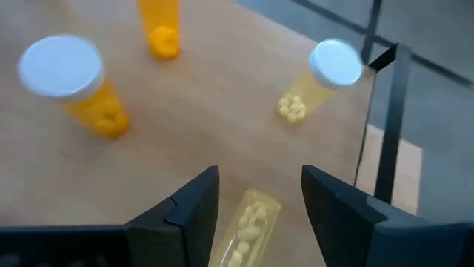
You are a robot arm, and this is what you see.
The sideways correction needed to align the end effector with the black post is 0.084 m to the right.
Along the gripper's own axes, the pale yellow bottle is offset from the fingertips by 0.007 m to the left, 0.048 m down and 0.020 m forward.
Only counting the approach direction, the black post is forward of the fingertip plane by 0.046 m.
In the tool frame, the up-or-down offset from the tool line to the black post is 0.007 m up.
